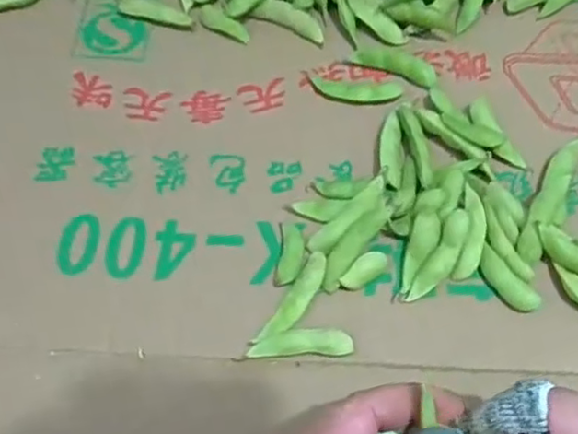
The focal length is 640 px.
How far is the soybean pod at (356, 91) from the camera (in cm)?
36.3
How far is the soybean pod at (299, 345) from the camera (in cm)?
30.3
